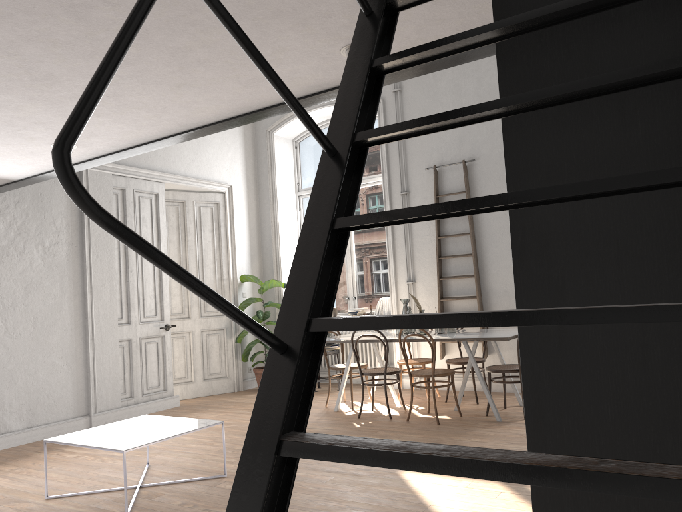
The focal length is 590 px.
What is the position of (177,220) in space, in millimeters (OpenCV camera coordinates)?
(-2221, -553, 8024)

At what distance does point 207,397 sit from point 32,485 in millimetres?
3691

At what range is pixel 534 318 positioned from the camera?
3.12ft

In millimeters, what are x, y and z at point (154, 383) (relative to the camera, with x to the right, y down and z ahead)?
(-2261, 1474, 7148)

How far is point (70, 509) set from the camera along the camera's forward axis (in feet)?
12.3

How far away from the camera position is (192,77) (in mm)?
3203

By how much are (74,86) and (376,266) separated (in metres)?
5.70

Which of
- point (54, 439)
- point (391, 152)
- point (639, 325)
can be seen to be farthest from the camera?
point (391, 152)

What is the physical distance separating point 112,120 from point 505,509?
132 inches

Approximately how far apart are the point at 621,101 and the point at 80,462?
488cm

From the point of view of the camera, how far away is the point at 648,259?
1509 millimetres

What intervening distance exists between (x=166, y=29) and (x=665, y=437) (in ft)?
8.05

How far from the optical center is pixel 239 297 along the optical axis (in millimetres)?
8477

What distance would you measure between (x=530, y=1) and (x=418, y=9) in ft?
3.29

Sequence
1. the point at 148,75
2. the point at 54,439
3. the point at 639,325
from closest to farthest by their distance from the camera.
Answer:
the point at 639,325, the point at 148,75, the point at 54,439

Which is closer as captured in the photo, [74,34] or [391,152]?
[74,34]

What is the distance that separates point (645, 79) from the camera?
1111 mm

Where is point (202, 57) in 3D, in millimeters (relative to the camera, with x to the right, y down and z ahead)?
(-694, -1016, 2953)

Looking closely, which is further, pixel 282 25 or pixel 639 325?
pixel 282 25

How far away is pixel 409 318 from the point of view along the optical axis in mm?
1076

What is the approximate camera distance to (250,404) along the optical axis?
7.17m

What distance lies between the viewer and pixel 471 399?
6574 mm

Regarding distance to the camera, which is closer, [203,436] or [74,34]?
[74,34]
